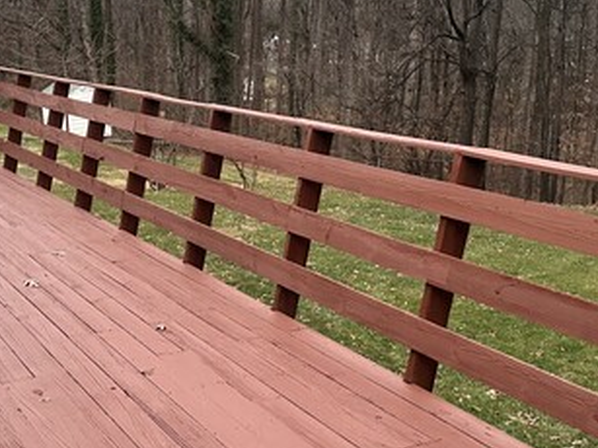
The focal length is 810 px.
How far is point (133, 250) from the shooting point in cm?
492

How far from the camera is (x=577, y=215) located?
8.12ft

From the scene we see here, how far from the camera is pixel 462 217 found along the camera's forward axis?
290 cm

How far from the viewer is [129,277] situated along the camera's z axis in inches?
170

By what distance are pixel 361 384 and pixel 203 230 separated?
1610mm

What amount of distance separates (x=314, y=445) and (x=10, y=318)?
1682 millimetres

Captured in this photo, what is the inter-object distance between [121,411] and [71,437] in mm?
242

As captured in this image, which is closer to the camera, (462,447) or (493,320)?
(462,447)

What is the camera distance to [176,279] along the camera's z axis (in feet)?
14.3

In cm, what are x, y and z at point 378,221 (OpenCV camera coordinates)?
(92, -3, 983)

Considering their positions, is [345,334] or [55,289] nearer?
[55,289]

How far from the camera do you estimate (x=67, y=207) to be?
5946mm

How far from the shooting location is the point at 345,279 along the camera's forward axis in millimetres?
6861

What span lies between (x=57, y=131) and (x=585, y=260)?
5.08 metres

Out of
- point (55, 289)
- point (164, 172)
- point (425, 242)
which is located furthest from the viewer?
point (425, 242)

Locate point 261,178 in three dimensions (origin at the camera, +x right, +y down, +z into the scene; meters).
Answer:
(-0.64, -0.76, 13.63)

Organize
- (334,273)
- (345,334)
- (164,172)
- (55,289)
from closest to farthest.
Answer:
(55,289)
(164,172)
(345,334)
(334,273)

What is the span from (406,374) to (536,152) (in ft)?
52.7

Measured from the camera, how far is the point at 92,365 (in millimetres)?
3100

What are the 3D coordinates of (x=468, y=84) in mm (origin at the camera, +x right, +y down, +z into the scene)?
(3158, -2632, 15972)

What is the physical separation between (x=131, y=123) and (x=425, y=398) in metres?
2.84

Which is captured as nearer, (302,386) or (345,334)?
(302,386)

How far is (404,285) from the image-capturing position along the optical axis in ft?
22.4
